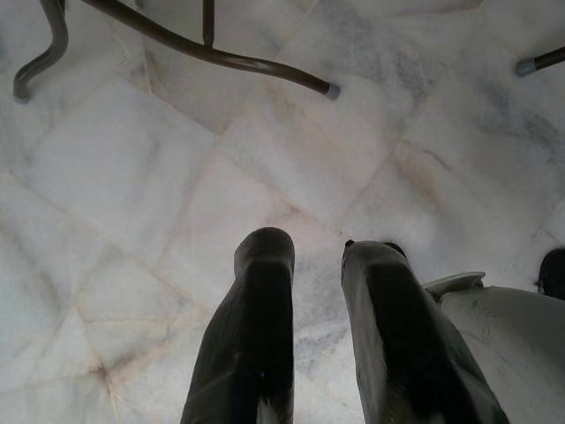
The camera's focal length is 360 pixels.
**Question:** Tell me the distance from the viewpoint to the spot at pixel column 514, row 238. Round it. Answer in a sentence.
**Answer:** The spot at pixel column 514, row 238 has a depth from the camera of 24 in.

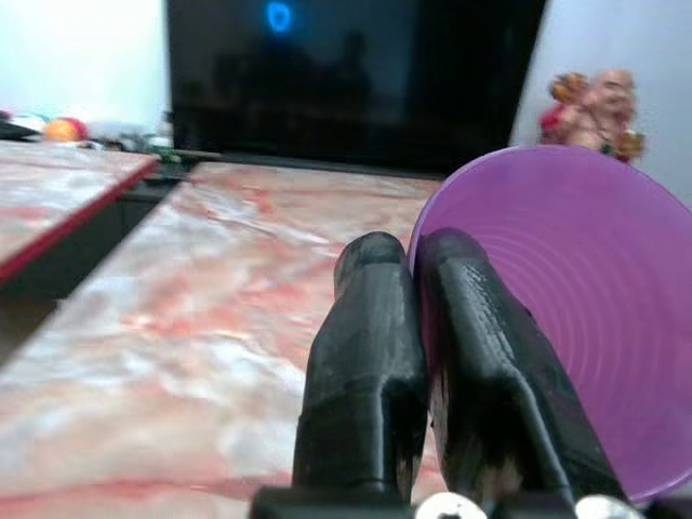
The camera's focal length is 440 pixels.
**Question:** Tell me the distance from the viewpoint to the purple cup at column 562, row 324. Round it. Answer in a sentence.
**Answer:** The purple cup at column 562, row 324 has a depth from the camera of 5 in.

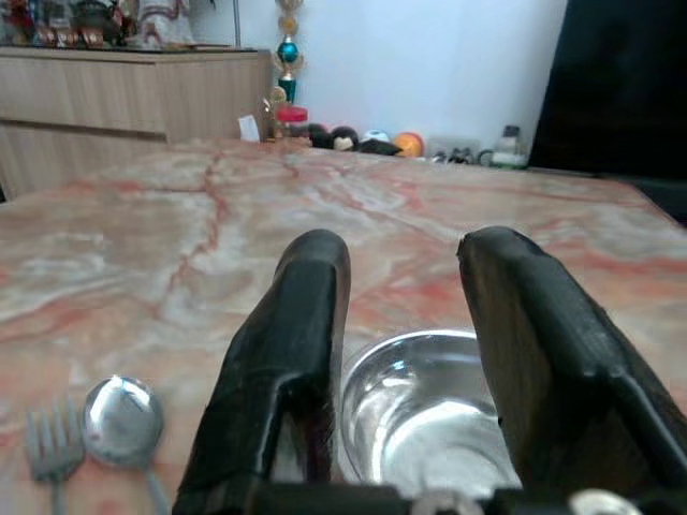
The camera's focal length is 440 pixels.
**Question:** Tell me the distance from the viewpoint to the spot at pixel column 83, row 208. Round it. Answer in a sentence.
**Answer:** The spot at pixel column 83, row 208 has a depth from the camera of 21 in.

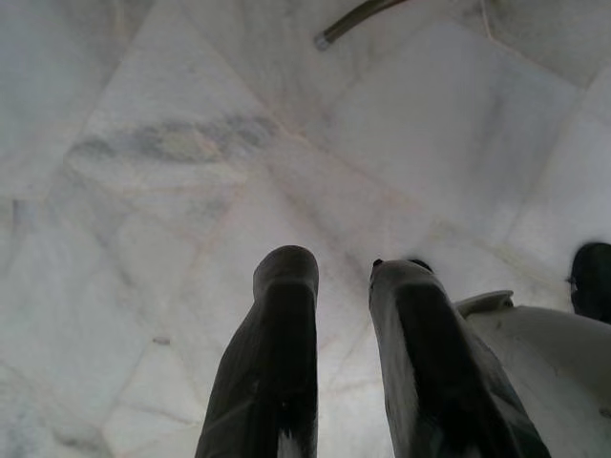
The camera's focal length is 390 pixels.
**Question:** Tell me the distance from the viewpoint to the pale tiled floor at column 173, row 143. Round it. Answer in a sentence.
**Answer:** The pale tiled floor at column 173, row 143 has a depth from the camera of 26 in.

